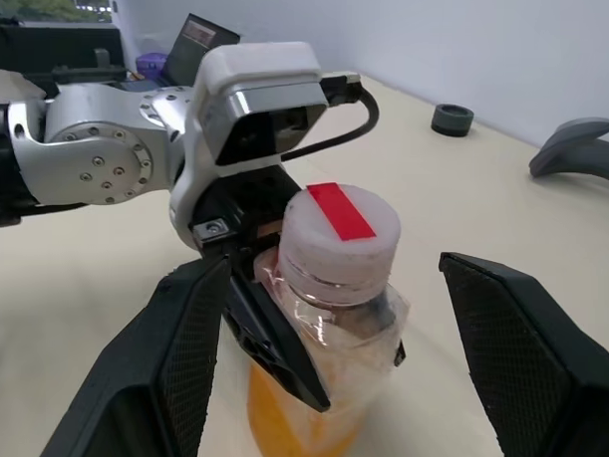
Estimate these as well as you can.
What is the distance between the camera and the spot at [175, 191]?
Around 0.200 m.
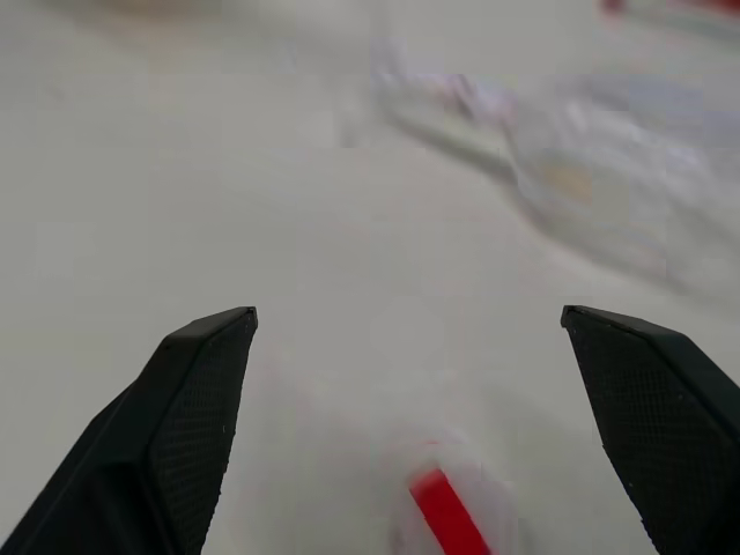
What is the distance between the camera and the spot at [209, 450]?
Around 0.074 m.
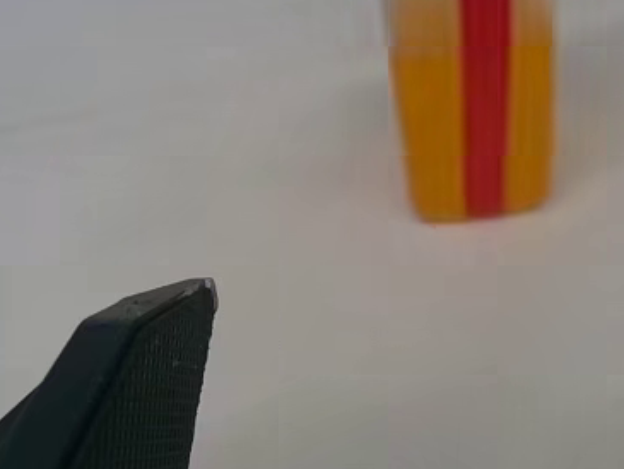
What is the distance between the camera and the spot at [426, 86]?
Around 0.180 m.
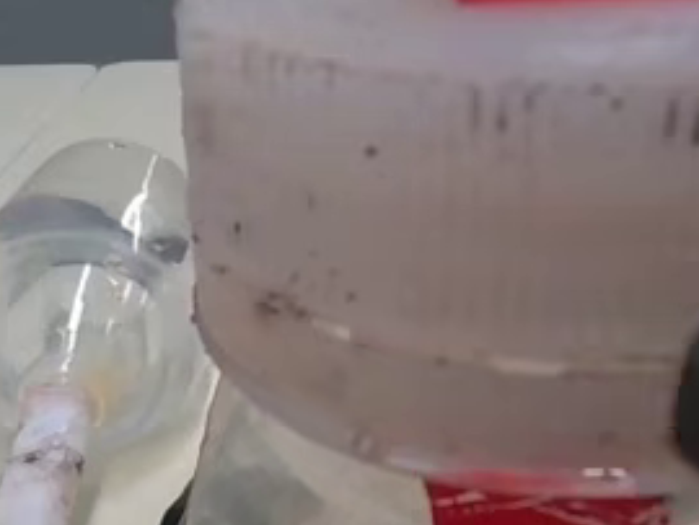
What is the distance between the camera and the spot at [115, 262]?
Around 0.281 m.
